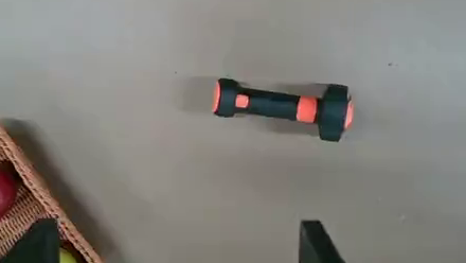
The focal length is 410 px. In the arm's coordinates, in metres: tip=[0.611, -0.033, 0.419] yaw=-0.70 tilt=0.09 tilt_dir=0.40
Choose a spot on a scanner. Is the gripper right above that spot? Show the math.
Scanner: pixel (284, 107)
Going straight down, the gripper lands at: (189, 115)
Gap right in the image ≈ 0.117 m
Gap up in the image ≈ 0.016 m
Image right, in the arm's axes = (cos(yaw), sin(yaw)) = (cos(-0.70), sin(-0.70)) = (0.765, -0.644)
Image up, in the arm's axes = (-sin(yaw), cos(yaw)) = (0.644, 0.765)
Move = gap right × image right + gap up × image up = 0.117 × (0.765, -0.644) + 0.016 × (0.644, 0.765) = (0.100, -0.063) m
New position = tip + move = (0.611, -0.033) + (0.100, -0.063) = (0.711, -0.096) m
Length of the move = √(0.100² + (-0.063)²) = 0.118 m
Lined up (within 0.02 m)? 0.118 ≥ 0.02, so no
